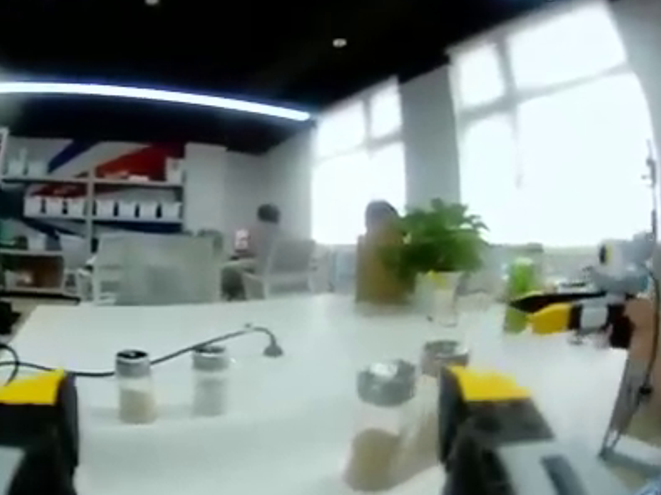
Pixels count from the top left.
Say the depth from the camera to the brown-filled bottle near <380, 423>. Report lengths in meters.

0.28 m

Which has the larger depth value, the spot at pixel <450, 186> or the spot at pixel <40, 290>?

the spot at pixel <40, 290>

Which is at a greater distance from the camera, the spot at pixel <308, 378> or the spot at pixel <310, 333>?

the spot at pixel <310, 333>

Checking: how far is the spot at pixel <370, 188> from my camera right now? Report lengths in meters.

3.81 m

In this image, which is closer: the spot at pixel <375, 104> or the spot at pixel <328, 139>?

the spot at pixel <375, 104>

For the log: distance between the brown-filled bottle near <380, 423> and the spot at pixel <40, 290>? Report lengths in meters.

5.23 m

